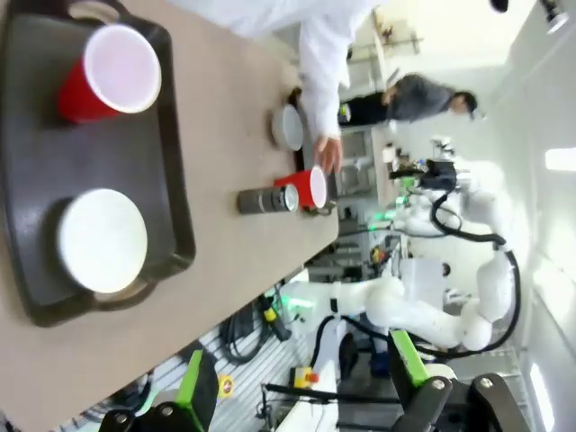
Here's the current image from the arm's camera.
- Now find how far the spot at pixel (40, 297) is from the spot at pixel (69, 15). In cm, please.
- 36.4 centimeters
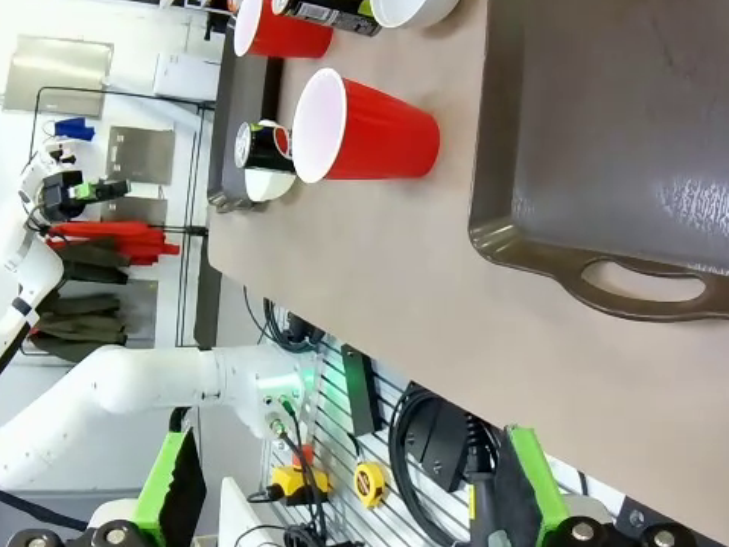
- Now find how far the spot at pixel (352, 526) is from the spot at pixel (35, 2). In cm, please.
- 392.4 centimeters
